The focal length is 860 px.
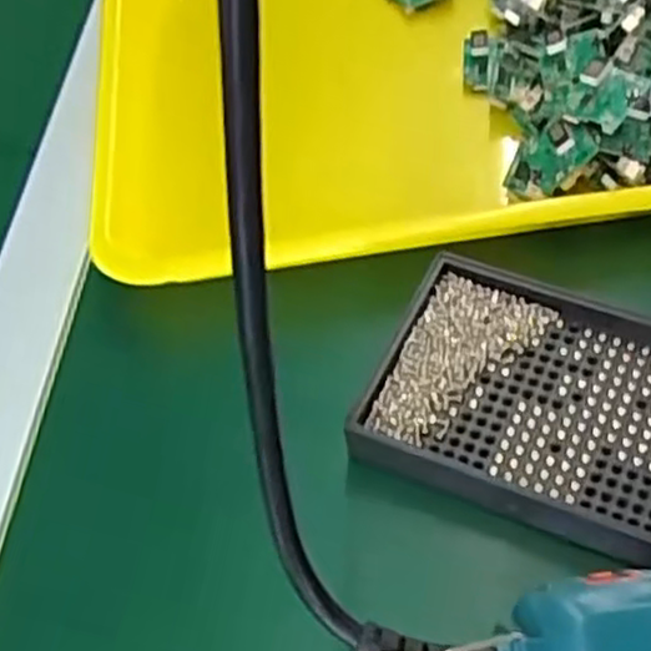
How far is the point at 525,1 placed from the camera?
0.43 metres

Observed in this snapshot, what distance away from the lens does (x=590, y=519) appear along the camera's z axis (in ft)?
0.92

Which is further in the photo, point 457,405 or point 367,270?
point 367,270

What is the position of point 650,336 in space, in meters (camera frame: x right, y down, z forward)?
(0.125, 0.004, 0.320)

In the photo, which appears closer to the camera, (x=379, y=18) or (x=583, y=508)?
(x=583, y=508)

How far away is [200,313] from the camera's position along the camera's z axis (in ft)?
1.21

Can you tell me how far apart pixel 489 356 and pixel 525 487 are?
57mm

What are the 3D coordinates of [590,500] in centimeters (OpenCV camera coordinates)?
(9.4, 6.2, 29.0)

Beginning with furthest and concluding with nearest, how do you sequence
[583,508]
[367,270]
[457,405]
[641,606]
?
[367,270] > [457,405] > [583,508] > [641,606]

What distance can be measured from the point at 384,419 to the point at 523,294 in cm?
7.7

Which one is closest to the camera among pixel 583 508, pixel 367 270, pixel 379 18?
pixel 583 508

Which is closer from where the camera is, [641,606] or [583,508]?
[641,606]

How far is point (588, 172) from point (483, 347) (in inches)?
4.19

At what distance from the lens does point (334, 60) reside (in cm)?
45.1

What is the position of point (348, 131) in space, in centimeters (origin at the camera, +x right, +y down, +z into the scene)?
(1.3, -8.8, 42.4)

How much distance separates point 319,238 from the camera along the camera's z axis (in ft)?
1.21

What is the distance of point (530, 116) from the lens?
39.7 centimetres

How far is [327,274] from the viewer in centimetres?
37.1

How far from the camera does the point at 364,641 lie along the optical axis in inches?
7.39

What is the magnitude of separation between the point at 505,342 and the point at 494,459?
0.166ft

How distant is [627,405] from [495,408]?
50 millimetres

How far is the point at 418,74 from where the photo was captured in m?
0.45

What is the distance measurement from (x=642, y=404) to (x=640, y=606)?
136 mm
